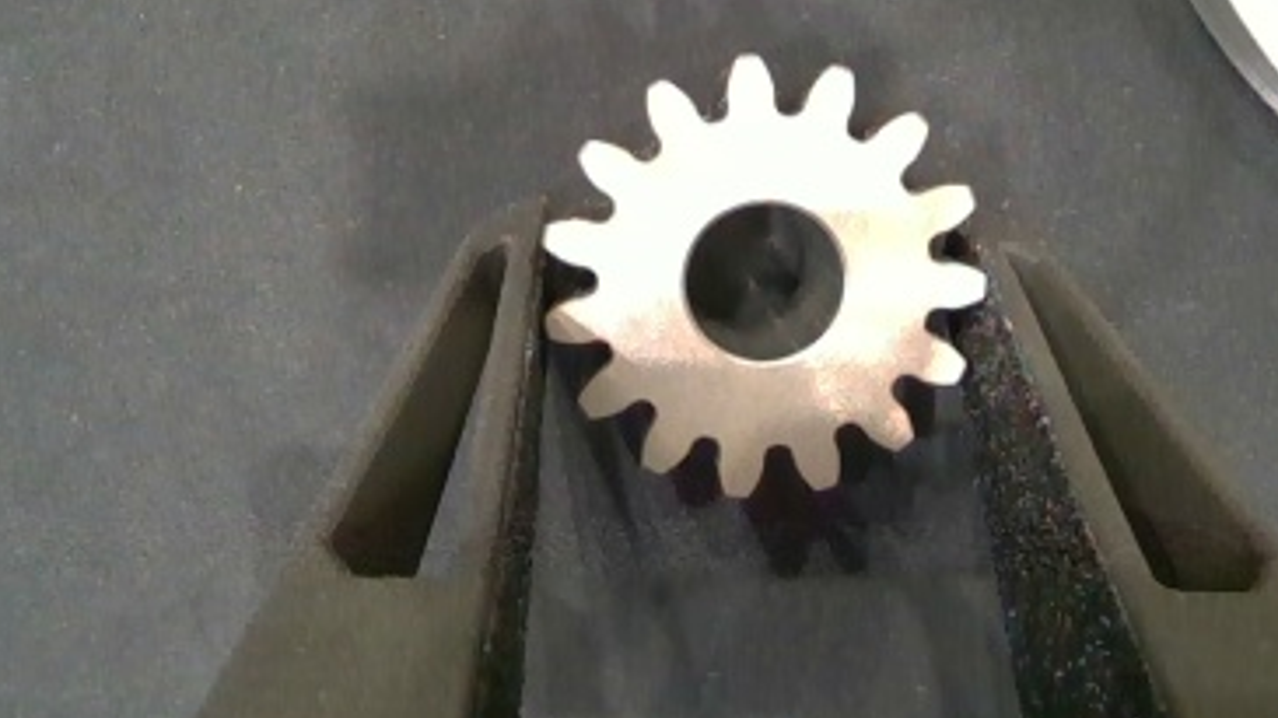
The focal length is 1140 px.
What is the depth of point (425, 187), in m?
0.130
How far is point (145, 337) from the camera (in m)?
0.131
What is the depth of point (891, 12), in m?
0.130
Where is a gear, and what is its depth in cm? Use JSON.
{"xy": [765, 288], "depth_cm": 12.8}
